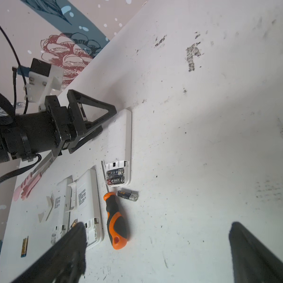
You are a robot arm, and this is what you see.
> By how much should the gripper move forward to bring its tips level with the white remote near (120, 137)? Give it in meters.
0.203 meters
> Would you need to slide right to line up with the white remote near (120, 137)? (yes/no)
no
